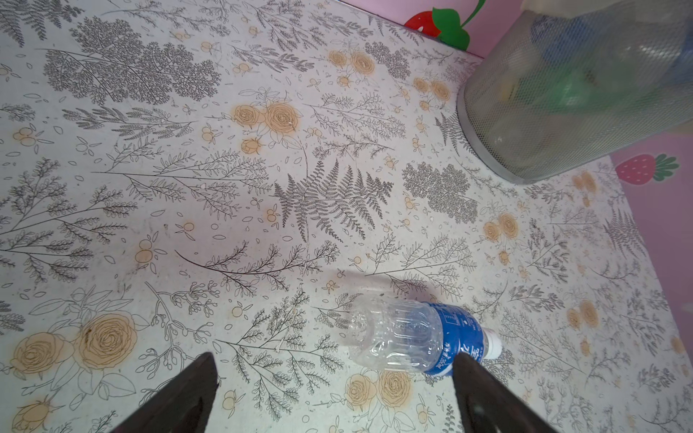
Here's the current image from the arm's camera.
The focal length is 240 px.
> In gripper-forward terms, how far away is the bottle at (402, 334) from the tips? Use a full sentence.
The gripper's remaining advance to be level with the bottle is 87 mm.
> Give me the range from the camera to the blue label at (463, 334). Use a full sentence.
Looking through the camera, the blue label at (463, 334) is about 220 mm away.
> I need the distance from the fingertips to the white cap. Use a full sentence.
Distance from the claw tips to the white cap is estimated at 235 mm.
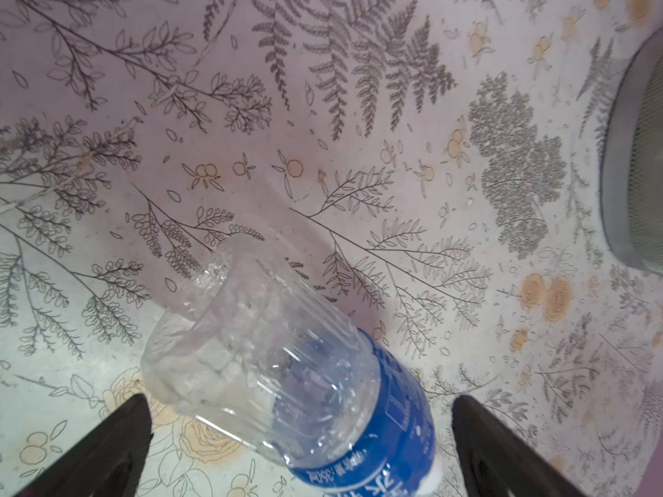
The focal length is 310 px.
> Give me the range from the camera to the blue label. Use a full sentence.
Looking through the camera, the blue label is about 117 mm away.
